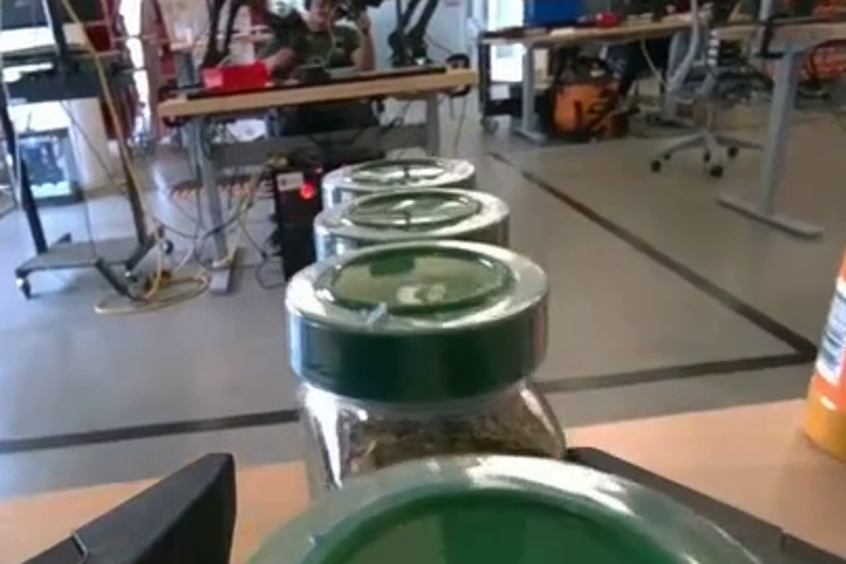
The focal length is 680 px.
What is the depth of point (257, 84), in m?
2.531
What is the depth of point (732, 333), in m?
2.093
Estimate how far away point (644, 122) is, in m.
4.318
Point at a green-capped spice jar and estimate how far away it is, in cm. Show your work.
Position in the image: (416, 314)
Endpoints: (299, 377), (545, 339)
Span in the image = sqrt((545 - 299)**2 + (377 - 339)**2) = 249 px
Actual span ~ 4.1 cm
Distance = focal length * actual span / span in the image = 680 * 4.1 / 249 = 11.2 cm
